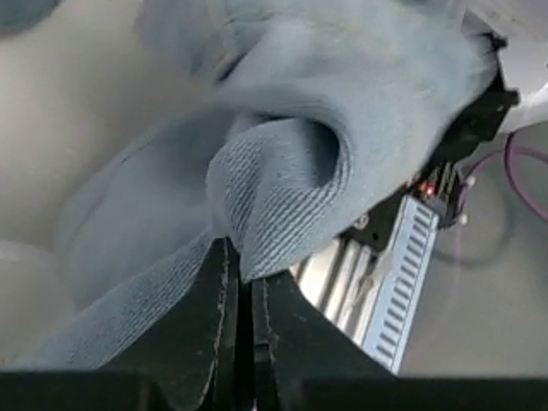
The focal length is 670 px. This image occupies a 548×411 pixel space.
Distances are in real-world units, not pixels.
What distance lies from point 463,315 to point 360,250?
0.122m

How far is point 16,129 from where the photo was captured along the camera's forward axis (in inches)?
18.18

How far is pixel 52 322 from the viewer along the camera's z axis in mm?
433

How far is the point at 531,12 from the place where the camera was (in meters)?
0.812

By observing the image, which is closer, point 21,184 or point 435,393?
point 435,393

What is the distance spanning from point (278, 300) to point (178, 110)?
444 mm

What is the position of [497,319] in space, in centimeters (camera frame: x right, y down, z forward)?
(21.0, 10.7, 63.9)

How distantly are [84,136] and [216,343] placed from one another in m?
0.424

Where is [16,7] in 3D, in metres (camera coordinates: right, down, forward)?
(-0.184, -0.141, 0.465)

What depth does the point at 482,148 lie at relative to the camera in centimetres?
70.4

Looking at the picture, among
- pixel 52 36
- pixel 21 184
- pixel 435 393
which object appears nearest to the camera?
pixel 435 393

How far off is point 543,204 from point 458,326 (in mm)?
203

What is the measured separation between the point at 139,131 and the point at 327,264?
7.39 inches

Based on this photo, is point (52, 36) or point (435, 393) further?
point (52, 36)

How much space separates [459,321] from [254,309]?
1.791 feet

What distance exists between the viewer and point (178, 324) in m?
0.095

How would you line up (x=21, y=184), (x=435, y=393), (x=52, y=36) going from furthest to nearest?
(x=52, y=36) > (x=21, y=184) > (x=435, y=393)

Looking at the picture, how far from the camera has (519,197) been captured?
2.333 ft

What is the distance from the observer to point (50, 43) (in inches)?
19.46

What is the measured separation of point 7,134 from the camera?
17.99 inches

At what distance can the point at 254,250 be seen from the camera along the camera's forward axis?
12.4 cm

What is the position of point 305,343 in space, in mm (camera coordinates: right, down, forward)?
(4, 18, 89)
